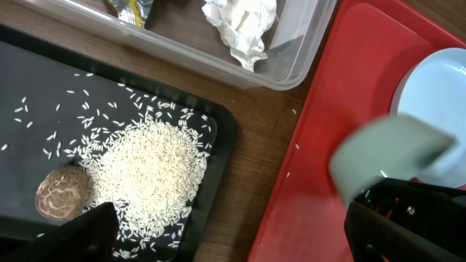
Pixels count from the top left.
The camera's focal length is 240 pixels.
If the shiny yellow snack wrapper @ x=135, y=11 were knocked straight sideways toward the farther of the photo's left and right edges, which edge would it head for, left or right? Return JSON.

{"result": "right"}

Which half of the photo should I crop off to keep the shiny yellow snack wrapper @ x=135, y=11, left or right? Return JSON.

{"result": "right"}

